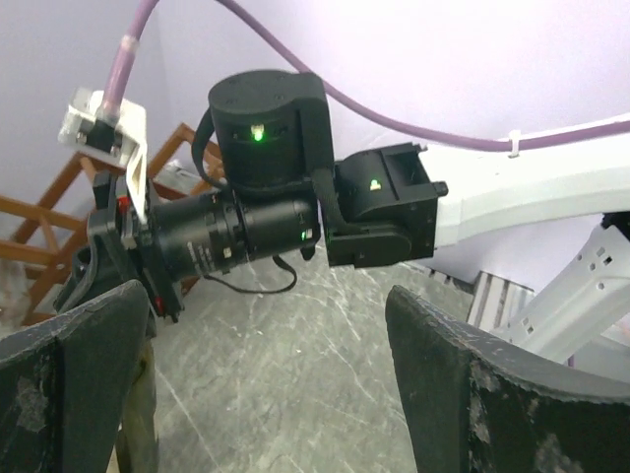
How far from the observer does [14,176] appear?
634 millimetres

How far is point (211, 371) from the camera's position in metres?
0.601

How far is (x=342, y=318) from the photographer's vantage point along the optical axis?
0.695 meters

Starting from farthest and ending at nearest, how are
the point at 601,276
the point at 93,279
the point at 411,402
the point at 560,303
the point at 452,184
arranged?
the point at 560,303
the point at 601,276
the point at 452,184
the point at 93,279
the point at 411,402

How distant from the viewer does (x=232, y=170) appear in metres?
0.260

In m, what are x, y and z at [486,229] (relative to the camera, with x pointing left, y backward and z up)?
(-0.117, -0.301, 0.005)

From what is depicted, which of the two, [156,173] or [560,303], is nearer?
[560,303]

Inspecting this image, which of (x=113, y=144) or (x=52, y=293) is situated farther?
(x=52, y=293)

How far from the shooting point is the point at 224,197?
0.938ft

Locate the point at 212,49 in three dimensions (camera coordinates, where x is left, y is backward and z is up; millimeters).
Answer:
(191, -775, 346)

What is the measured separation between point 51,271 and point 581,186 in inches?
22.17

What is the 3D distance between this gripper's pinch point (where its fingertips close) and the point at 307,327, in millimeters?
542

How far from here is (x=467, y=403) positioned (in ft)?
0.278

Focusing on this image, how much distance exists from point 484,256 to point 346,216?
0.578 metres

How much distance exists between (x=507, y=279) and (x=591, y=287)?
1.384 ft

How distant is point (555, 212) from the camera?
11.87 inches

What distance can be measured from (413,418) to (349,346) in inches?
21.85

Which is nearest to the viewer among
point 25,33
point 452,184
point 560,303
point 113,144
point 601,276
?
point 113,144

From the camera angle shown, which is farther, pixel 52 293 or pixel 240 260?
pixel 52 293

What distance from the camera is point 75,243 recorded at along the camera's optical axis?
0.517 m

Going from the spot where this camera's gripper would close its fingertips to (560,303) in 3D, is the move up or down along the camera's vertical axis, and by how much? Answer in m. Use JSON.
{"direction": "down", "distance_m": 0.045}

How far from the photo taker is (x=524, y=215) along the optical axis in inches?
11.78

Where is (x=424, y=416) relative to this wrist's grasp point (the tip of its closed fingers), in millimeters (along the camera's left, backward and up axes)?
(-45, 40, -27)

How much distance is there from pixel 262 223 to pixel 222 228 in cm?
2.6

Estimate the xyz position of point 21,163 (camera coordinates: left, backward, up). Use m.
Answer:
(0.465, -0.636, 0.116)

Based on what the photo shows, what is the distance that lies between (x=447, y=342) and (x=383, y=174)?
0.212m

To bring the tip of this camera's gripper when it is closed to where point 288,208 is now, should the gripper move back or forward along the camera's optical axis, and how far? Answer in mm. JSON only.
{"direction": "forward", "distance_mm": 133}
